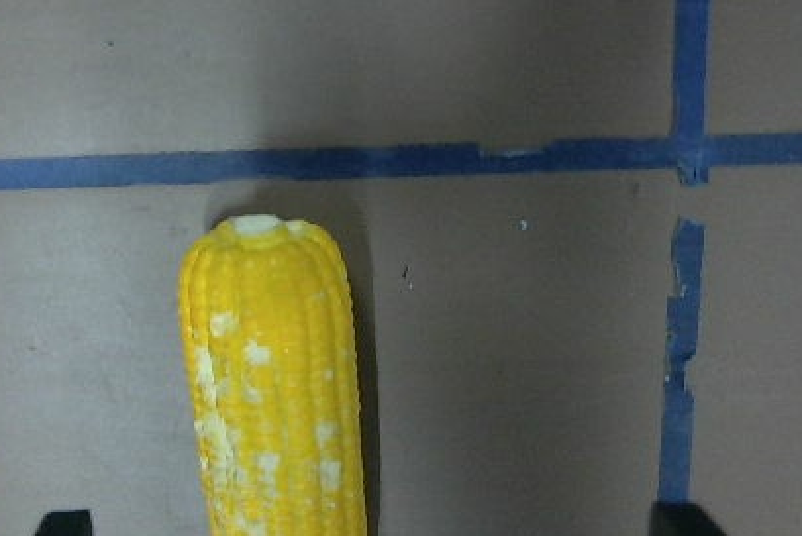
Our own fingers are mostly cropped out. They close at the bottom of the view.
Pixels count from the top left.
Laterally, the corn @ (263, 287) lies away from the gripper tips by 2.1 cm to the left.
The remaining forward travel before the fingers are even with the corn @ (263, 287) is 8.8 cm.
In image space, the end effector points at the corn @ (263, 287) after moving up.
